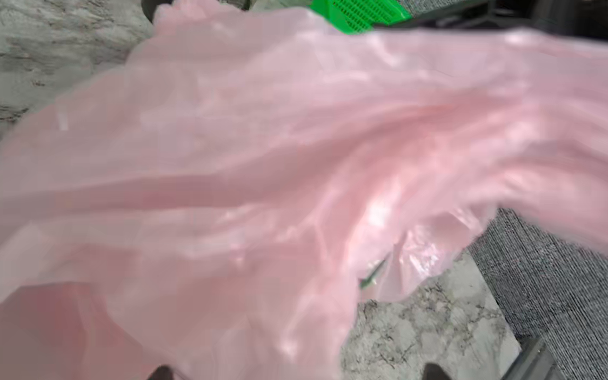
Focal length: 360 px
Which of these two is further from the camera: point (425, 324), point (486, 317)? point (486, 317)
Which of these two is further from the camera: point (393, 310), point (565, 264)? point (565, 264)
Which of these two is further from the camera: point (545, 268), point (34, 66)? point (545, 268)
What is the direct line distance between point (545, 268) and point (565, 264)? about 2.9 cm
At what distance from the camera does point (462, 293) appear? about 56.8 cm
